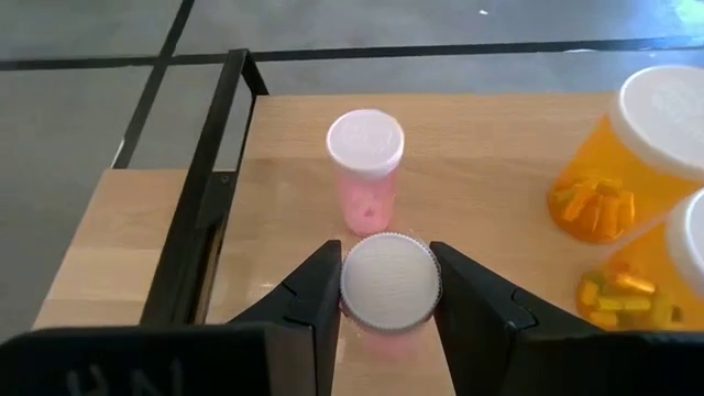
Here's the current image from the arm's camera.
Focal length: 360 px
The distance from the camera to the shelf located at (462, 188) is 18 cm.
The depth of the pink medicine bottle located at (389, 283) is 10 cm.
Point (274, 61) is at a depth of 169 cm.
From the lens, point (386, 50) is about 169 cm away.
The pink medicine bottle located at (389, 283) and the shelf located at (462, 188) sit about 10 cm from each other.
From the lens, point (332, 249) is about 10 cm away.
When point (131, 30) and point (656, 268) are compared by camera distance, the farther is point (131, 30).
